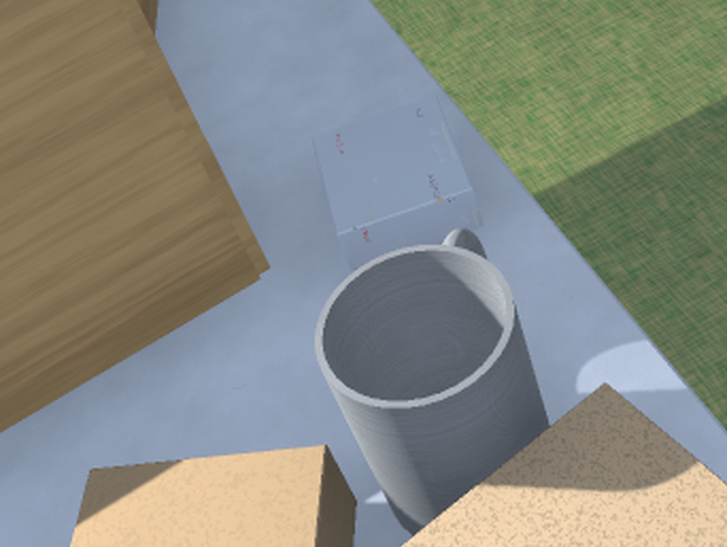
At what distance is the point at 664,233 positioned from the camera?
175.1cm

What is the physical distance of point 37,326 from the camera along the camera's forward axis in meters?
0.585

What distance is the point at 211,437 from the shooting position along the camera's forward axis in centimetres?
57.4

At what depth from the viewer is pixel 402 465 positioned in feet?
1.488

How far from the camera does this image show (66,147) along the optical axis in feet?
1.749

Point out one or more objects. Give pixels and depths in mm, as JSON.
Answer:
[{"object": "box", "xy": [215, 535], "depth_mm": 480}, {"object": "mug", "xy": [424, 350], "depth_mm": 514}]

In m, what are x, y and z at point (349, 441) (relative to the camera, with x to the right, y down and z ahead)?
(-0.006, 0.077, 0.550)

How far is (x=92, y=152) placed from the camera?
54.0cm

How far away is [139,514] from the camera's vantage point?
0.497 metres

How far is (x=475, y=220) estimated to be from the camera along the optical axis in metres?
0.610
